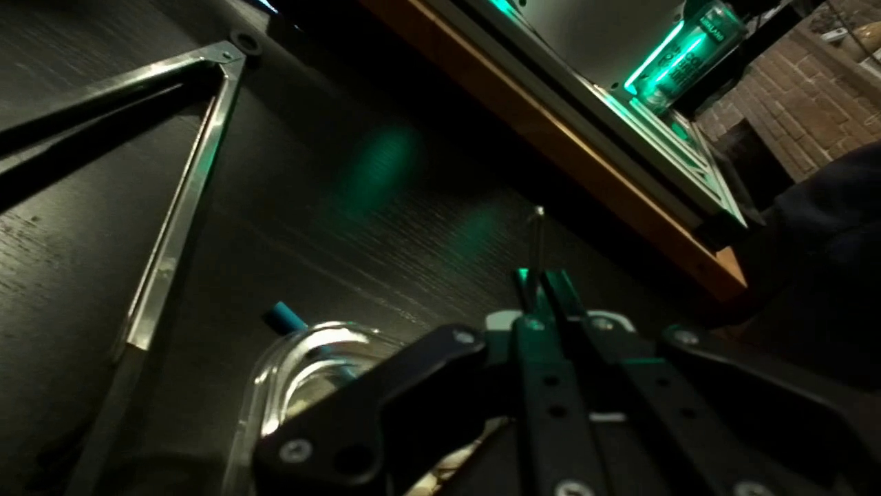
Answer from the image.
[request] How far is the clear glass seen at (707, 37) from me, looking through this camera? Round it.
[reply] 22 in
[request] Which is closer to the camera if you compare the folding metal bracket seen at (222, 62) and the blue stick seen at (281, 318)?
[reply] The blue stick
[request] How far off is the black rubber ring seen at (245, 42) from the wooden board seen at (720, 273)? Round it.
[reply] 19 in
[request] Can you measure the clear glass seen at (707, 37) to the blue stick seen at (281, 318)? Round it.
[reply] 22 in
